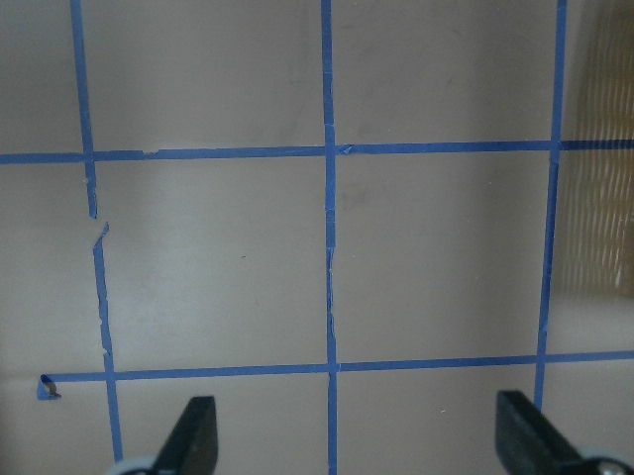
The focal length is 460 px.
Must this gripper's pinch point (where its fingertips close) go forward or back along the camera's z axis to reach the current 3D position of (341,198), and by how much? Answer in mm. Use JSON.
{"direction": "forward", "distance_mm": 323}

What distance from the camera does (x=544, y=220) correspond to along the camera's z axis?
49.7cm

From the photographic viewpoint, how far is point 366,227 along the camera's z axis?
48.9 centimetres

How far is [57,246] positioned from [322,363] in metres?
0.31

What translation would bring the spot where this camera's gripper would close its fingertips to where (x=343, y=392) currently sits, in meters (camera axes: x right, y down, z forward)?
(0.012, 0.120, 0.361)

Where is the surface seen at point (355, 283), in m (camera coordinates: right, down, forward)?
(0.035, 0.054, 0.499)

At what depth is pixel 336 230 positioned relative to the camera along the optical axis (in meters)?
0.49

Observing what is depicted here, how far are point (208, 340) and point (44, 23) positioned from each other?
0.36 m

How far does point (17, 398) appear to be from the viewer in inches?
19.82

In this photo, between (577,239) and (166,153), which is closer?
(166,153)

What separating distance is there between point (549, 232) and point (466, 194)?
0.339ft

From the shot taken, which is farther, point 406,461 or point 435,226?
point 406,461

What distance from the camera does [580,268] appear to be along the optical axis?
1.667 ft

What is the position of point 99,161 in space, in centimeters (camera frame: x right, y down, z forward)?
(-22.7, -7.4, 46.5)

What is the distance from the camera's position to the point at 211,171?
1.547 ft

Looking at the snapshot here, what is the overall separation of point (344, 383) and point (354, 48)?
0.36 metres

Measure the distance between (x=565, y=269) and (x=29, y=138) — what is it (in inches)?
22.92

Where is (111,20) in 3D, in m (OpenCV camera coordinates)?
(-0.205, -0.208, 0.442)

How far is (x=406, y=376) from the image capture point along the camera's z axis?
521mm

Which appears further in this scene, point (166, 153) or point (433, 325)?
point (433, 325)

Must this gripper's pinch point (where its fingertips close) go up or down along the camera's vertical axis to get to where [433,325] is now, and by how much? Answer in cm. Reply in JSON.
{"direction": "down", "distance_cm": 4.2}

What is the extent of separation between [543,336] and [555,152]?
0.21 m

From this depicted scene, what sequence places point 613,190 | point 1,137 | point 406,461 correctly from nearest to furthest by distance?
point 1,137
point 613,190
point 406,461

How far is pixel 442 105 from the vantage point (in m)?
0.47

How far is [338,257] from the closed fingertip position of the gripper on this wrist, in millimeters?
336

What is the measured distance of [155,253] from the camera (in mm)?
483

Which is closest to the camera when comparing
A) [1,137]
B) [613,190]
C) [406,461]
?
[1,137]
